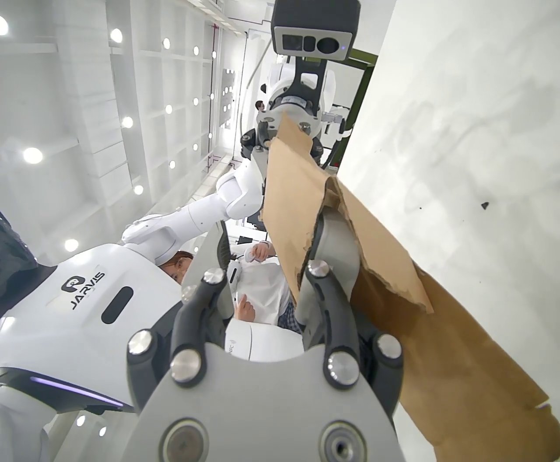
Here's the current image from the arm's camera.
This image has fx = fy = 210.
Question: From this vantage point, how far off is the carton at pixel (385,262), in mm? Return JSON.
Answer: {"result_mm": 85}

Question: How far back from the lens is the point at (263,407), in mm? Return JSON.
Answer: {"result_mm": 48}

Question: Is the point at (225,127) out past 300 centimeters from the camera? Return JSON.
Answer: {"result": true}

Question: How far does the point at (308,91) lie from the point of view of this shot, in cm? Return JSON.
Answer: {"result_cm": 24}

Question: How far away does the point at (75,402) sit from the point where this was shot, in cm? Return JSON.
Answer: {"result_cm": 29}

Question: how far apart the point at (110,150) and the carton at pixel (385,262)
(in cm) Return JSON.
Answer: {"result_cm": 482}

